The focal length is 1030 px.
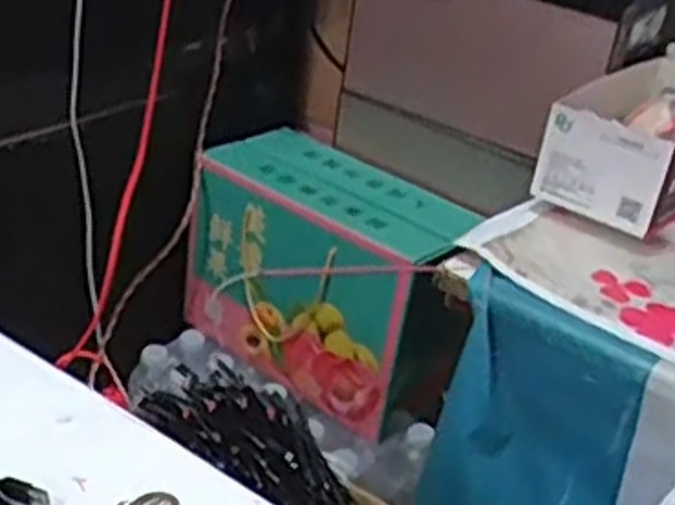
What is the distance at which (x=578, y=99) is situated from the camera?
3.317 ft

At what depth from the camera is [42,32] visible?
94.6cm

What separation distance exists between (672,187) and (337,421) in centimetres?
44.7

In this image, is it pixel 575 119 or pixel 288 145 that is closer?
pixel 575 119

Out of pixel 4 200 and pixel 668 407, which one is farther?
pixel 4 200

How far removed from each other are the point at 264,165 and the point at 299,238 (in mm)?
117

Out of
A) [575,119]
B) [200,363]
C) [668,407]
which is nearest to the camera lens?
[668,407]

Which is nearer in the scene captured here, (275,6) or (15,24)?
(15,24)

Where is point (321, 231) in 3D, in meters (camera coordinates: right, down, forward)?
(-0.018, -0.022, 1.084)

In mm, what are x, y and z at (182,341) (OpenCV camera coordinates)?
(-192, 109, 1257)

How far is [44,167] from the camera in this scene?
3.305ft

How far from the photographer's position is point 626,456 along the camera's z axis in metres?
0.856

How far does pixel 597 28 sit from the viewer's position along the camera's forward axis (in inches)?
38.26

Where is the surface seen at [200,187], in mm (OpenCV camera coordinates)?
(-159, -75, 1186)

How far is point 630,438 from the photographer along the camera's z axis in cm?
84.4

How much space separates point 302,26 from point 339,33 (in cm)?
5.0

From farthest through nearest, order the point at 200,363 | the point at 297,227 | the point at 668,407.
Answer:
the point at 200,363 > the point at 297,227 > the point at 668,407

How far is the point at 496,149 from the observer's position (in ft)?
3.611

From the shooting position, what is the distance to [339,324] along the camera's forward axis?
3.631 feet

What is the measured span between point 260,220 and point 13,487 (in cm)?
58.6

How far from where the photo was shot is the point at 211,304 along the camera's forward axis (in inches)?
48.12

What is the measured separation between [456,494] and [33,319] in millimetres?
457

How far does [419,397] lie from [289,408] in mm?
227
